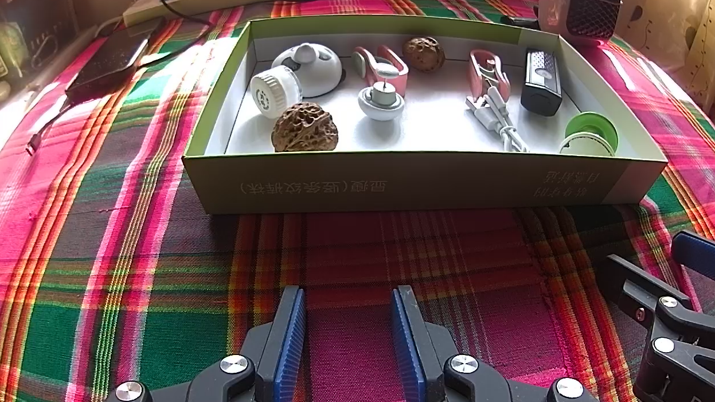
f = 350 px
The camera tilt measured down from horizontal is 50°.
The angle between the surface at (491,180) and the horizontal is 88°.
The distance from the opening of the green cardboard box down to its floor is 35 millimetres.
